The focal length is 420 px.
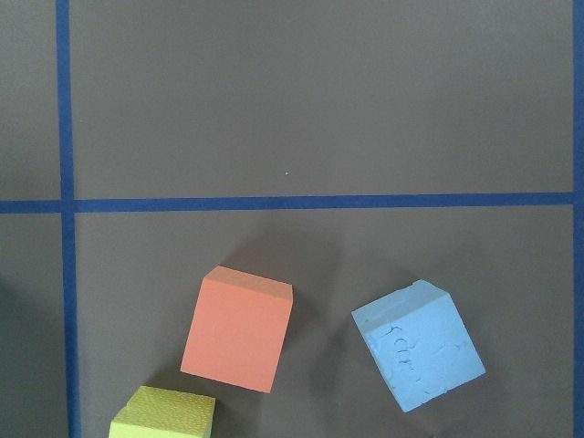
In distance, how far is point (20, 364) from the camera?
32.9cm

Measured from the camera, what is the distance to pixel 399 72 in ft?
1.075

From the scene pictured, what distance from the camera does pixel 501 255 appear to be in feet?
1.097

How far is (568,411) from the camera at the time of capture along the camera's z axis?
1.115ft

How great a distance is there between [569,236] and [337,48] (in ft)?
0.774

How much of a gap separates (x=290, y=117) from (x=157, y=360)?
0.710 ft

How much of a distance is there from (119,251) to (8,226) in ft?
0.287

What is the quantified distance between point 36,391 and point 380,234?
0.973 feet

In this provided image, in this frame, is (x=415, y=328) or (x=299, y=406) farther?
(x=299, y=406)

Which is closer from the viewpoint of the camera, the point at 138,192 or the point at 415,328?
the point at 415,328

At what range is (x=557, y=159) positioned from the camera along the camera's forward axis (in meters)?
0.333

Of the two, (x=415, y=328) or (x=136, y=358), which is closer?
(x=415, y=328)

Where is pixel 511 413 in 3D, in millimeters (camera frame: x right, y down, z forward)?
(176, 155, 339)

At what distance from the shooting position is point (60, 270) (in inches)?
12.88

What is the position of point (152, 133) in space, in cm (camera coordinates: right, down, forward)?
(-10.7, -6.7, 32.5)

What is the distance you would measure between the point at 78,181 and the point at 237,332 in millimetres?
173

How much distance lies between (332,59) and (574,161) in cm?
20.7

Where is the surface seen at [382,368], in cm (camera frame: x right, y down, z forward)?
(5.9, 9.6, 27.6)

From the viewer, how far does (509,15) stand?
328mm

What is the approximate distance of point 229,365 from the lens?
0.893 ft

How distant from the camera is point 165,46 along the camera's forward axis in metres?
0.323
